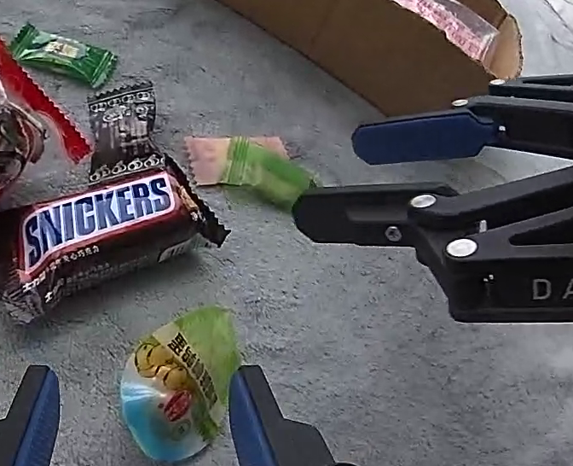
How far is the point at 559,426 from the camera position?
0.754ft

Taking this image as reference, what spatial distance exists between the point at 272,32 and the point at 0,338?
0.225 m

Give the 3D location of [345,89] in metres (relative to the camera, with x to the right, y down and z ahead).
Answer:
(0.036, -0.080, 0.290)

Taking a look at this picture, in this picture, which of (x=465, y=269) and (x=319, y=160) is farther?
(x=319, y=160)

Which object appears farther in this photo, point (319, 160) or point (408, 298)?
point (319, 160)

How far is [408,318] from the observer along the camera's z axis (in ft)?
0.709

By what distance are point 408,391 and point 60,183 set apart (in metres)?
0.153

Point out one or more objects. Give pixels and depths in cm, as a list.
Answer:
- brown candy bar (101,237): 14.9 cm

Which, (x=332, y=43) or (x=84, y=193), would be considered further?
(x=332, y=43)

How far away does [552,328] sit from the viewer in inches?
10.54

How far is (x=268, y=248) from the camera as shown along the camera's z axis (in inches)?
7.90

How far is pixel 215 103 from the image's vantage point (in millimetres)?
233

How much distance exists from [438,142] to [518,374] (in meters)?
0.122

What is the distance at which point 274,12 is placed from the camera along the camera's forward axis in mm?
276

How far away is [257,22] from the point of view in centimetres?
28.6

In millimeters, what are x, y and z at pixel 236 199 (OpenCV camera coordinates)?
(-20, -13, 207)

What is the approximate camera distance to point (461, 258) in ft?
0.359

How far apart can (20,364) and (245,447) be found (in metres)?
0.078
